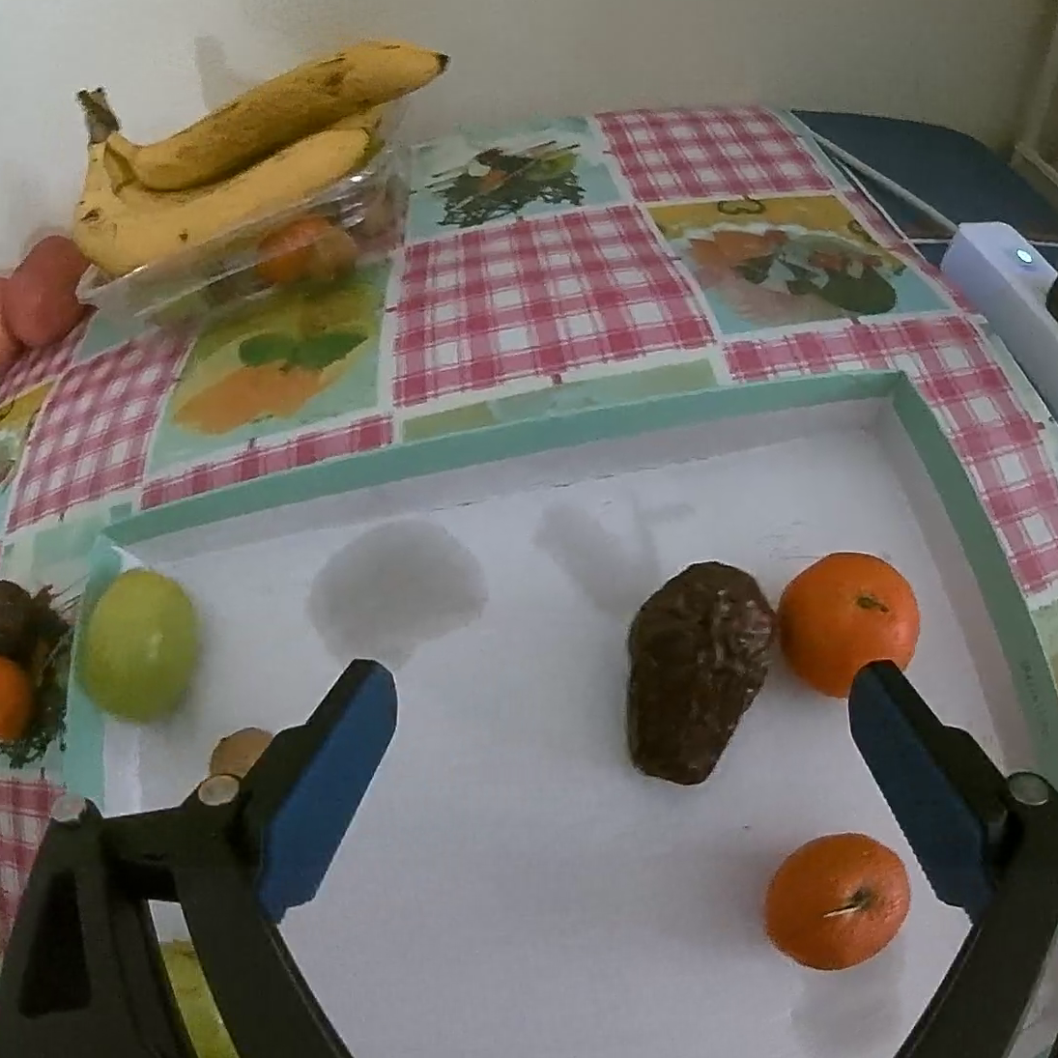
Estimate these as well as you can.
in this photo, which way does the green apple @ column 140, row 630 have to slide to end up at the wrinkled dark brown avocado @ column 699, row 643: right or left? Right.
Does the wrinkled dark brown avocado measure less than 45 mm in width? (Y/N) Y.
